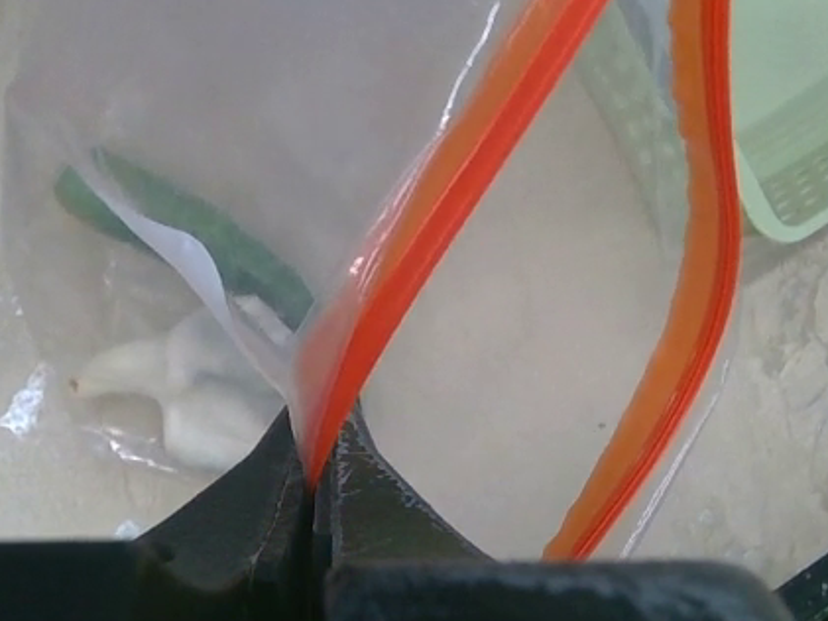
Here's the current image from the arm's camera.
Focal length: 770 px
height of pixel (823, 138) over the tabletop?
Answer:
0.0 centimeters.
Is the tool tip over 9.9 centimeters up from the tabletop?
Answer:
Yep.
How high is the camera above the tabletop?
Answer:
33.5 centimeters.
